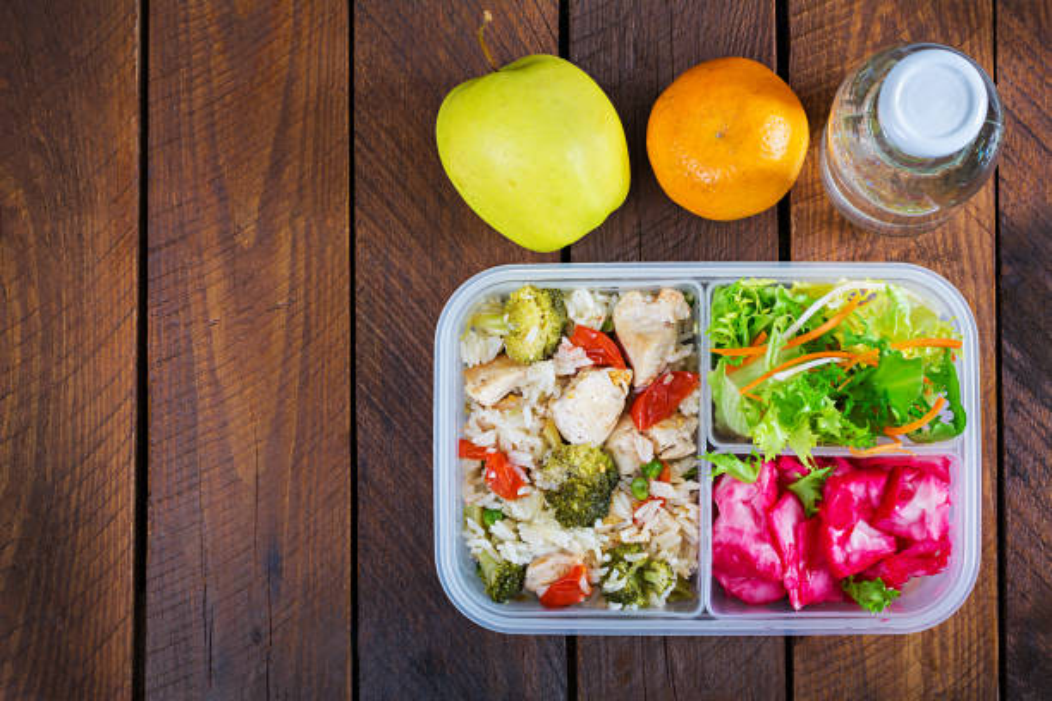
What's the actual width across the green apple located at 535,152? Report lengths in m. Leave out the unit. 0.07
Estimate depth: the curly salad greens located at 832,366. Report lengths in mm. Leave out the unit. 416
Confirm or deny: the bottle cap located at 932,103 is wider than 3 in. nope
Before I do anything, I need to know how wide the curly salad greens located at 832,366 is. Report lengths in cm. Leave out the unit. 9
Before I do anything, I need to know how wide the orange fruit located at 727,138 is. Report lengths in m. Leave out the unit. 0.06
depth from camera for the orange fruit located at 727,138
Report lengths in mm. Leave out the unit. 414
